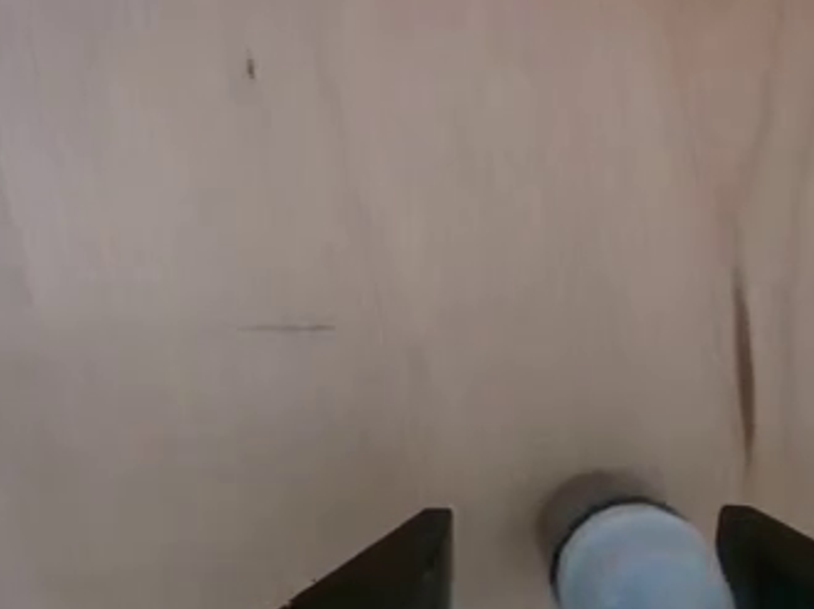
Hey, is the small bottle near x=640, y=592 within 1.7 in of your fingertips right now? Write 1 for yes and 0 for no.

1

